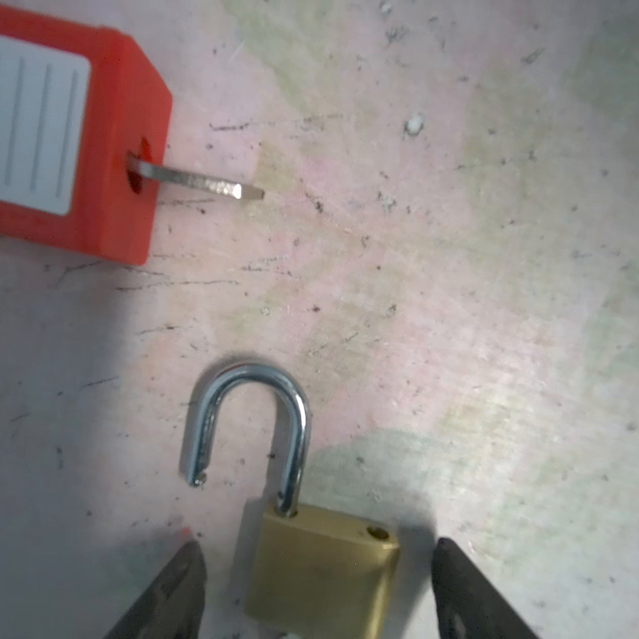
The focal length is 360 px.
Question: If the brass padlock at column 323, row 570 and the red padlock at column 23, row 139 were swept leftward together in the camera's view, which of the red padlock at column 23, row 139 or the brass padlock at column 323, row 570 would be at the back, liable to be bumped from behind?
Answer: the brass padlock

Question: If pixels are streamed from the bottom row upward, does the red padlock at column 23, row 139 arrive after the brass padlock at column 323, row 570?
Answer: yes

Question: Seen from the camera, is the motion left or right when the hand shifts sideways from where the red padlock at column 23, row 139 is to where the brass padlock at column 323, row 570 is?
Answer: right

